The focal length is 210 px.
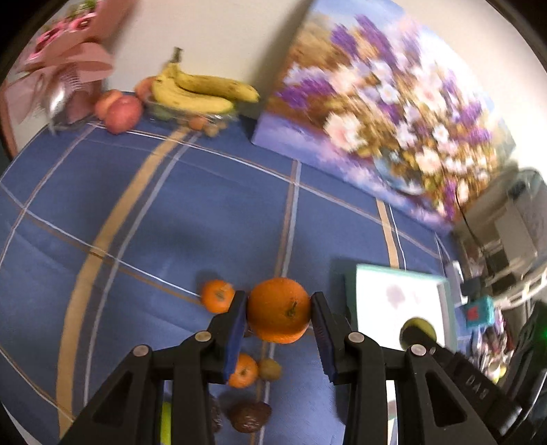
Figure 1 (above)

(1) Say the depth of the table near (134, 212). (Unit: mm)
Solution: 236 millimetres
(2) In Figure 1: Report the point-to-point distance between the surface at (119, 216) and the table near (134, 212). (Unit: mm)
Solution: 22 millimetres
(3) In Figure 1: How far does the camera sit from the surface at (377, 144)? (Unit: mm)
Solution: 361 millimetres
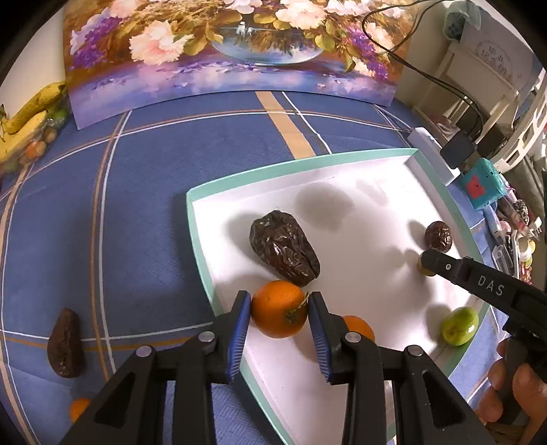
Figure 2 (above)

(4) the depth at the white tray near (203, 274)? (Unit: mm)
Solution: 118 millimetres
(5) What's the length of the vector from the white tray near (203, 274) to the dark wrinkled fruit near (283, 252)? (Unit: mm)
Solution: 51 millimetres
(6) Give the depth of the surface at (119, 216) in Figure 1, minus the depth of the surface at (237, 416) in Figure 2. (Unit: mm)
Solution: 128 millimetres
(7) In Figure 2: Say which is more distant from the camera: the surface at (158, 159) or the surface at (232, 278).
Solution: the surface at (158, 159)
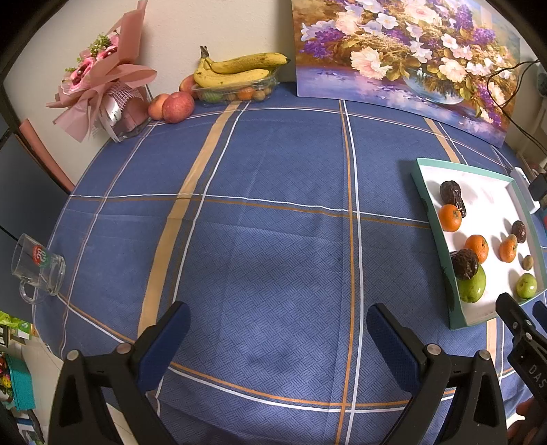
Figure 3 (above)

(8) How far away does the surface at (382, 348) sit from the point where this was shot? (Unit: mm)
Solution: 79 millimetres
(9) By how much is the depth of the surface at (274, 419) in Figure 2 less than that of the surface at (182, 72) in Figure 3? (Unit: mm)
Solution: 346 millimetres
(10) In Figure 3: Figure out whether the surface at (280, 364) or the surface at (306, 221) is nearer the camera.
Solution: the surface at (280, 364)
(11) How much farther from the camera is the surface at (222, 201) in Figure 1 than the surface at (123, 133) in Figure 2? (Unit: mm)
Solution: 89 millimetres
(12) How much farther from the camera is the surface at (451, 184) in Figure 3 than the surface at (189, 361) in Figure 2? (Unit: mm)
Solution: 156 millimetres
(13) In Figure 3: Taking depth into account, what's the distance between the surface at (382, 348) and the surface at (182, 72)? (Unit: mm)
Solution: 656 millimetres
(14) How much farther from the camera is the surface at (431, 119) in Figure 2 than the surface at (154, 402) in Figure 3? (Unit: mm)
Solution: 277 millimetres
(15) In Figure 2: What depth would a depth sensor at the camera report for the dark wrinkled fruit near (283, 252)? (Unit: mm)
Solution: 132 millimetres
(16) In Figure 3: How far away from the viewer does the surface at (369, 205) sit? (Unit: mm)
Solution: 246 millimetres
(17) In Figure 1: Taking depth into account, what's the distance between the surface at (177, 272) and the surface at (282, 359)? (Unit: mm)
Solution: 155 millimetres
